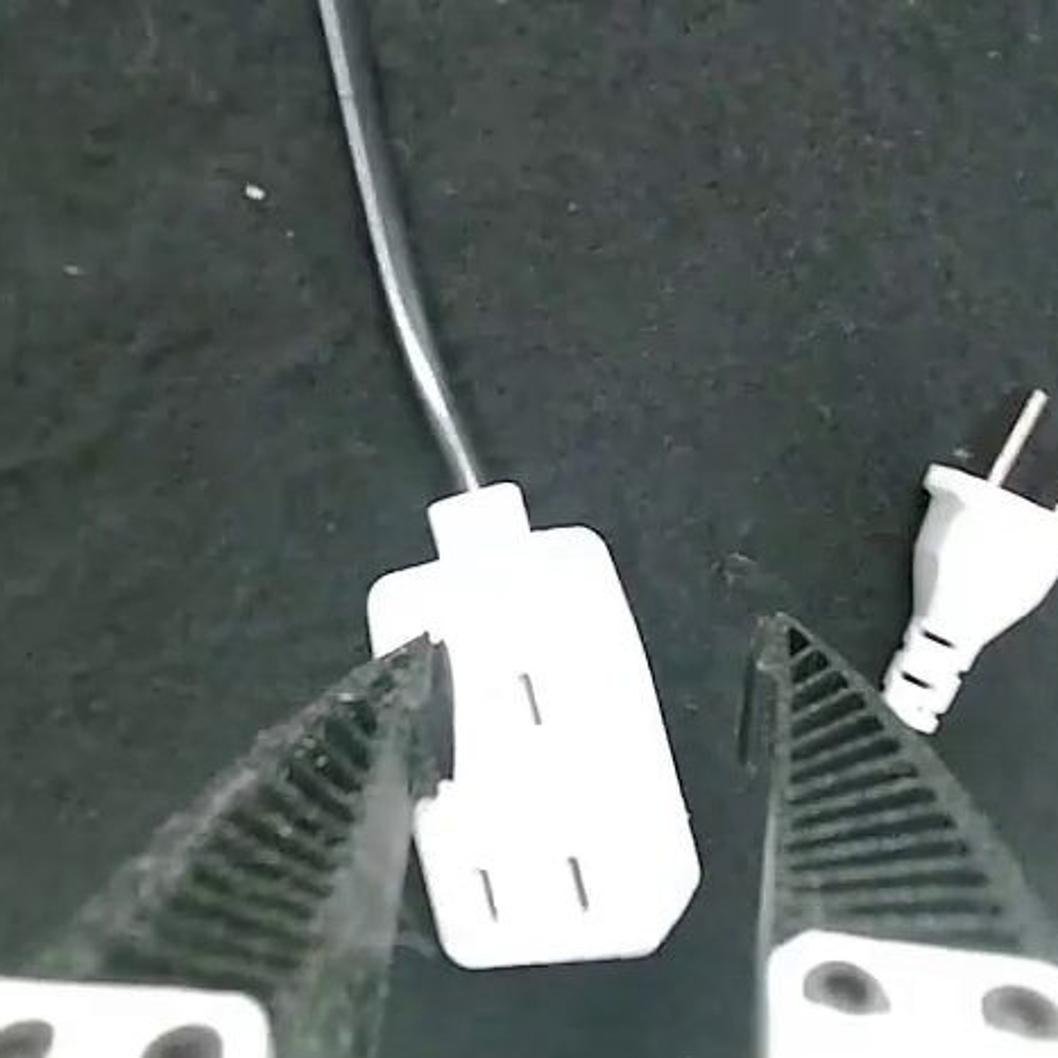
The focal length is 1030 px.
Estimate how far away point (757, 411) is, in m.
0.148
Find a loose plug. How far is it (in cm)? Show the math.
Location: (991, 556)
Endpoints: (929, 501), (1039, 602)
Span in the image = √((1039 − 929)² + (602 − 501)²) = 149 px
Real span ≈ 2.2 cm
Distance = focal length × real span / span in the image = 1030 × 2.2 / 149 = 15.2 cm
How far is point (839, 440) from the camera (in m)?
0.152
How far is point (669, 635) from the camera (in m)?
0.149
